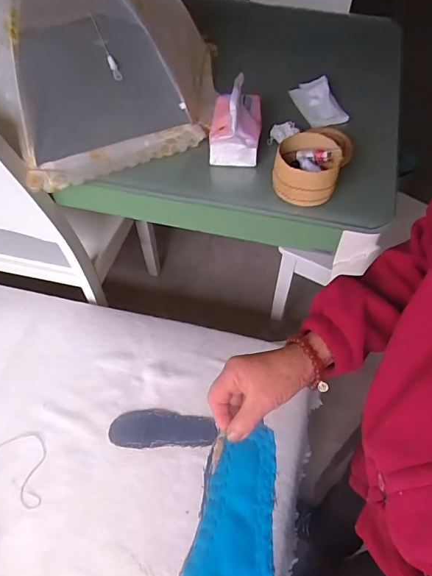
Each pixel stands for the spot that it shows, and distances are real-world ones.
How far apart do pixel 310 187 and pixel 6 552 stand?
2.778ft

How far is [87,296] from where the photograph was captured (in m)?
1.16

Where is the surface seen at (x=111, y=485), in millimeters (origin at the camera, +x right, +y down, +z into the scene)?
(-211, 398, 791)

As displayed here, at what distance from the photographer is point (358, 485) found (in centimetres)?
48.5

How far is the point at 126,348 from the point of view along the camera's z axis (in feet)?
3.25

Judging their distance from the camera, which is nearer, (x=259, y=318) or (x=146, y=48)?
(x=146, y=48)

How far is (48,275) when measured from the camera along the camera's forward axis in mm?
1171

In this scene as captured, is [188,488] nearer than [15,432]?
Yes

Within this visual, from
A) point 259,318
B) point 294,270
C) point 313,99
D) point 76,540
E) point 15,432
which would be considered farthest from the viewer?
point 259,318

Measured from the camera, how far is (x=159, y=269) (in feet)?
5.25

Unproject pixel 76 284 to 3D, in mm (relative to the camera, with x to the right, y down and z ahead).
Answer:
(-376, -1, 1156)

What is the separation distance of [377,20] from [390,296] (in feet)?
4.04

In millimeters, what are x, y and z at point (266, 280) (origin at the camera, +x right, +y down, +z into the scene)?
(194, -19, 1603)

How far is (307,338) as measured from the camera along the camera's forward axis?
40.2cm

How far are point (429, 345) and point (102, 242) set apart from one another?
977 mm

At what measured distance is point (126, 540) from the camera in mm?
726

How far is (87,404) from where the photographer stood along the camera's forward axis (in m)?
0.89

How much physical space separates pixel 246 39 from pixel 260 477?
4.101ft

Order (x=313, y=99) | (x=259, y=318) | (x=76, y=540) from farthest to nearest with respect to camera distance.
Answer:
(x=259, y=318), (x=313, y=99), (x=76, y=540)

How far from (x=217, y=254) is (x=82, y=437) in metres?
0.94

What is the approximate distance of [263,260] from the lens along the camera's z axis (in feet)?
5.32

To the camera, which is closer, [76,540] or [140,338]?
[76,540]

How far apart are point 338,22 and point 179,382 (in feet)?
3.82
